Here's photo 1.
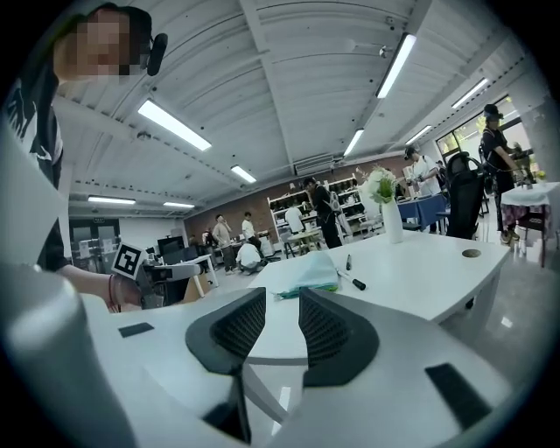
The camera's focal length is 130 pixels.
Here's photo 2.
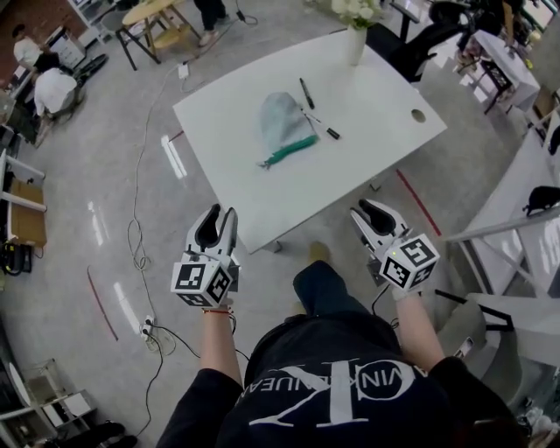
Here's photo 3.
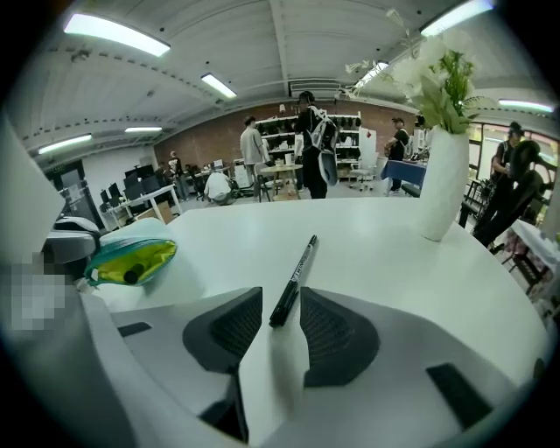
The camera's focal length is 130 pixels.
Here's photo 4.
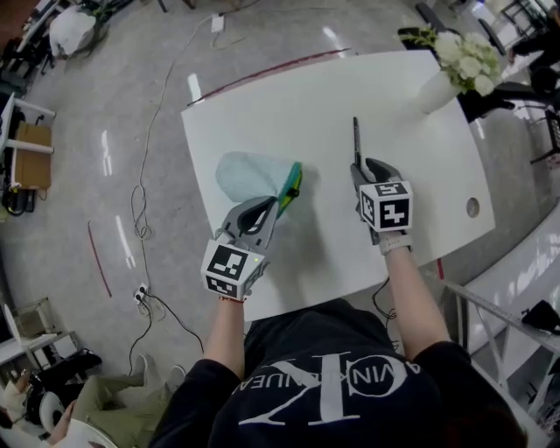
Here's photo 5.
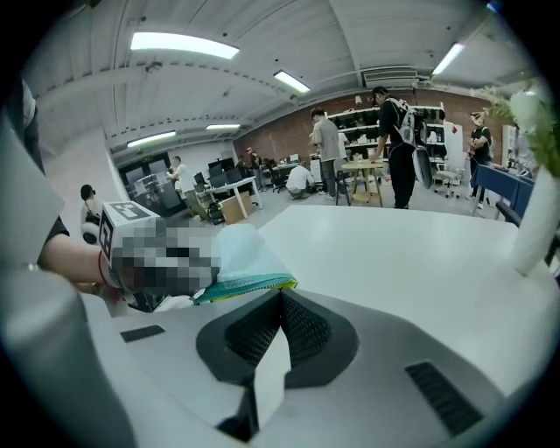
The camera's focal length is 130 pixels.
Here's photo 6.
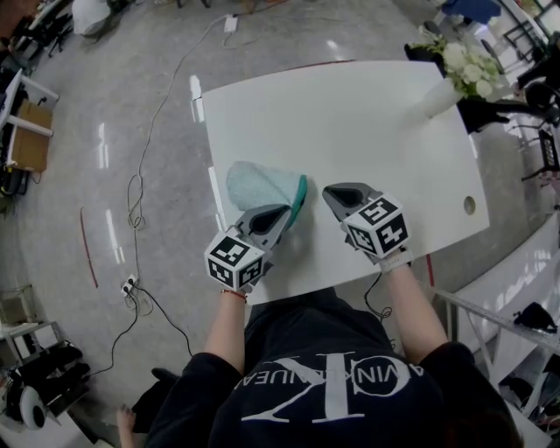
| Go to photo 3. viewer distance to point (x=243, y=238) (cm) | 24 |
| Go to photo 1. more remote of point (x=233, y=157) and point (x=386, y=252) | point (x=233, y=157) |
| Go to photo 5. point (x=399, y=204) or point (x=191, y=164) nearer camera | point (x=399, y=204) |
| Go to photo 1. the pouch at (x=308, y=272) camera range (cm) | 38 |
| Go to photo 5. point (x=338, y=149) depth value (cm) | 203 |
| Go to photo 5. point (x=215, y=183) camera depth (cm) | 279 |
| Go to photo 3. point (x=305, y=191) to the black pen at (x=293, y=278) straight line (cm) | 317 |
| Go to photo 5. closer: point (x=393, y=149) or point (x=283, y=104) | point (x=393, y=149) |
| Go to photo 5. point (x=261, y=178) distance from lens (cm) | 464 |
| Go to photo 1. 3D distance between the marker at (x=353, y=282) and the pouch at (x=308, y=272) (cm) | 13 |
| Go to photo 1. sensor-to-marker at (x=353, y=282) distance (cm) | 31 |
